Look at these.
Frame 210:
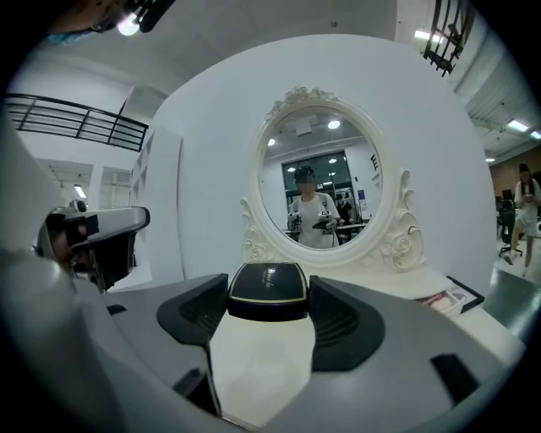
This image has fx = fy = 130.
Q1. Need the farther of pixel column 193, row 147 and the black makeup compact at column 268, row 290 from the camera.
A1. Pixel column 193, row 147.

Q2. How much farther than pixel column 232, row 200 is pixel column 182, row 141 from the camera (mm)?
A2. 298 millimeters.

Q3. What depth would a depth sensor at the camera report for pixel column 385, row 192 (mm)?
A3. 322 millimeters.

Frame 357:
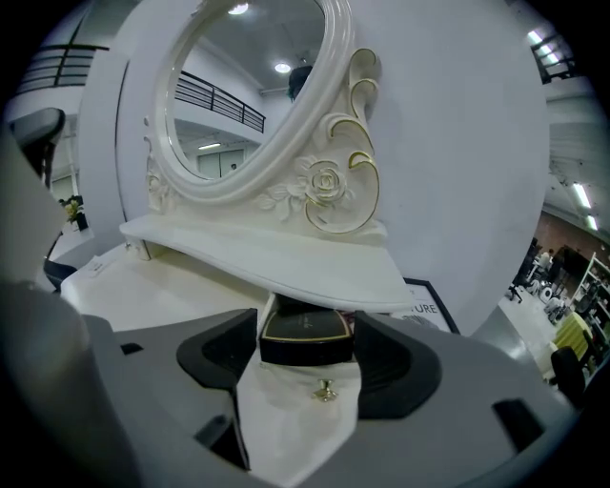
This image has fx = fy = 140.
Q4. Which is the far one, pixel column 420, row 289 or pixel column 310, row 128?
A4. Pixel column 420, row 289.

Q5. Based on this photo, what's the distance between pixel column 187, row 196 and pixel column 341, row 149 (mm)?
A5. 347 millimeters.

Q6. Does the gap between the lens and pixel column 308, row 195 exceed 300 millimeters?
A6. No.

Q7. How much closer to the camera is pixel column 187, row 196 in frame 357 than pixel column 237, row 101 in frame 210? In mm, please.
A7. 337 millimeters.

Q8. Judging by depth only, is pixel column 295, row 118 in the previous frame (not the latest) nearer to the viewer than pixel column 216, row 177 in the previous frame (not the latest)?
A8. Yes.

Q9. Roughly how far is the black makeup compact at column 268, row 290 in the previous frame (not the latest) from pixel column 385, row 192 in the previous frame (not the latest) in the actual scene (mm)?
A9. 449 millimeters.

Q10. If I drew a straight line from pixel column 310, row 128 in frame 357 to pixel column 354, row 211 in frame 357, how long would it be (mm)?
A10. 144 millimeters.

